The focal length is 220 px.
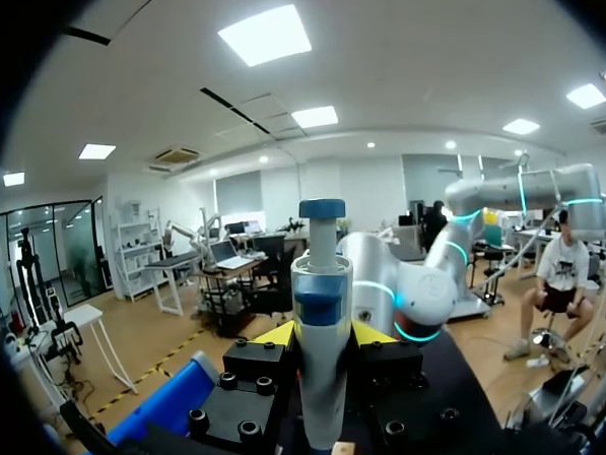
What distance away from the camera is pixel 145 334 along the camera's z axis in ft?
6.370

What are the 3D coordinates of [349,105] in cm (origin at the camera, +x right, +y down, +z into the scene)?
(59.5, -167.4, 254.5)

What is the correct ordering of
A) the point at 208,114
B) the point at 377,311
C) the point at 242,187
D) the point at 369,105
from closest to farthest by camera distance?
the point at 377,311
the point at 208,114
the point at 369,105
the point at 242,187

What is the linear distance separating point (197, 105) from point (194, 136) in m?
0.999

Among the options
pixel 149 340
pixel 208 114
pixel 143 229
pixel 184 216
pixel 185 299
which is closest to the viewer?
pixel 149 340

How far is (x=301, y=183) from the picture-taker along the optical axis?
17.781 feet

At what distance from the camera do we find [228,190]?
5973 millimetres

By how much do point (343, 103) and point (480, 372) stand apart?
3240mm

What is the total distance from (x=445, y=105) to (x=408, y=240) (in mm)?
3155

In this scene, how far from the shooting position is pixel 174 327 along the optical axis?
2.195m

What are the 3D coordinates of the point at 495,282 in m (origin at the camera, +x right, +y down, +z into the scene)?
(2.205, 0.601, 1.678)

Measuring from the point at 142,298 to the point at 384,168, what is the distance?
6.096m

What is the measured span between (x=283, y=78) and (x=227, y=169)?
3.607 metres

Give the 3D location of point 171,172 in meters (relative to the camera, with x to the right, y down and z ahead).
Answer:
(-3.099, -1.330, 4.258)

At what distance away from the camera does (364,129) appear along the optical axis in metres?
3.390

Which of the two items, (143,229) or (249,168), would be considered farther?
(249,168)

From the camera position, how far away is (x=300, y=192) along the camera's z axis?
540.9 cm

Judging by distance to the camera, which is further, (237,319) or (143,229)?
(143,229)

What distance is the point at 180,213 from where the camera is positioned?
196.06 inches

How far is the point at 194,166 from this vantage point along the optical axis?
4228mm

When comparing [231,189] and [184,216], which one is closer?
[184,216]

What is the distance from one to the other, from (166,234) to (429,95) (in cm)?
377.1

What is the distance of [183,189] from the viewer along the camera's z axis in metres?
5.162
